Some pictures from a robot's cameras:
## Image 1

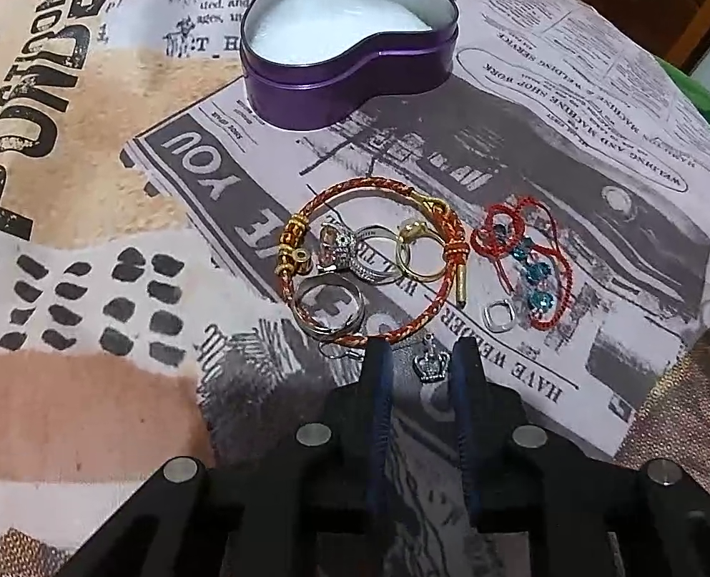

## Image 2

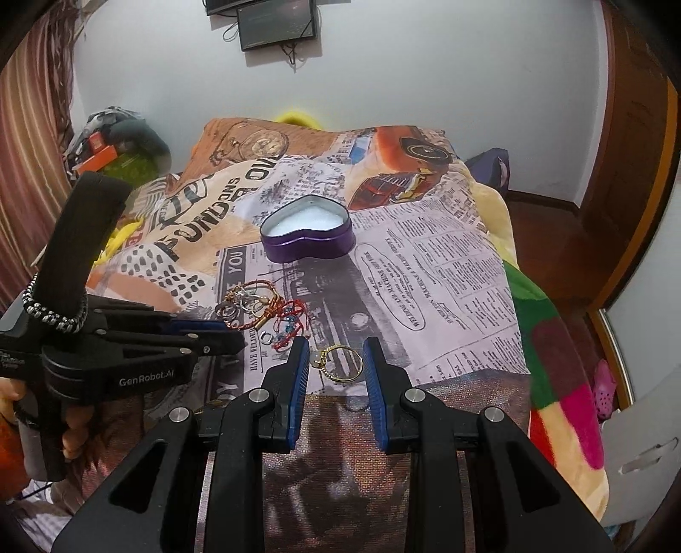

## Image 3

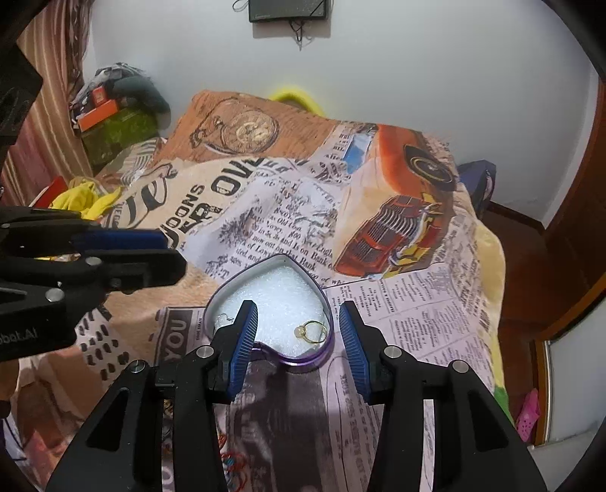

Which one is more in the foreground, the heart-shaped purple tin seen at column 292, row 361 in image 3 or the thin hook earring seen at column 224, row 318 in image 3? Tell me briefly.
the heart-shaped purple tin

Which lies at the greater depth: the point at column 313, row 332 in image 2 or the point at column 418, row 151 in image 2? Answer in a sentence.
The point at column 418, row 151 in image 2 is deeper.

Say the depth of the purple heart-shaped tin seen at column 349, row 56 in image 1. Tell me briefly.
Approximately 6.0in.

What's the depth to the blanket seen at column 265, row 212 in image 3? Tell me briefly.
10.2in or so.

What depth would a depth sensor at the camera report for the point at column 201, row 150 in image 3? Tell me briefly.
Roughly 16.7in.

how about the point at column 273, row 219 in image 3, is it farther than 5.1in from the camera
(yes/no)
yes

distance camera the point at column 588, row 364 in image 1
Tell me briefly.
About 4.8in.

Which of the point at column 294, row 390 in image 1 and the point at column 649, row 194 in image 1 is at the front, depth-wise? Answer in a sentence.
The point at column 294, row 390 in image 1 is the nearer one.

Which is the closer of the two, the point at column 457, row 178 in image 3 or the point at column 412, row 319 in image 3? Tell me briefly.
The point at column 412, row 319 in image 3, it seems.

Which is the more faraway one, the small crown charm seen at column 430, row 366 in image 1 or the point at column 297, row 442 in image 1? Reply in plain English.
The small crown charm seen at column 430, row 366 in image 1, I'd say.

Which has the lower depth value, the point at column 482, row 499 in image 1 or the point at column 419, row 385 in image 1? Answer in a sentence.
The point at column 482, row 499 in image 1 is nearer the lens.

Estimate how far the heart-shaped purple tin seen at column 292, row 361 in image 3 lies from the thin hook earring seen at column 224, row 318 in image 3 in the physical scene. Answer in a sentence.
It comes to 2.6in.

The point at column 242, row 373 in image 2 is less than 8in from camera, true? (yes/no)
yes

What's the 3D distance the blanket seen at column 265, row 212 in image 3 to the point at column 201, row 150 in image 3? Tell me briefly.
Looks like 11.2in.

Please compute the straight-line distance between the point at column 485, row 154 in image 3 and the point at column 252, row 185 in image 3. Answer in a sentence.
The distance is about 57.7in.

